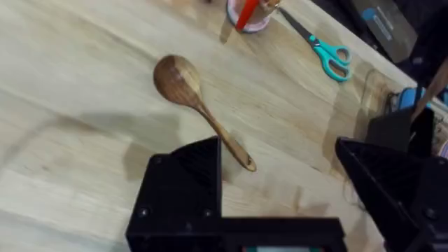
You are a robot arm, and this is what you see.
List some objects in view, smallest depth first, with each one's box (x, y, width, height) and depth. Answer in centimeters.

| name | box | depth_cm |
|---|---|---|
| wooden spoon | [153, 55, 103, 117] | 39.6 |
| wooden spoon | [412, 57, 36, 65] | 39.8 |
| black pen holder | [365, 107, 69, 51] | 45.3 |
| teal scissors | [279, 8, 72, 74] | 53.3 |

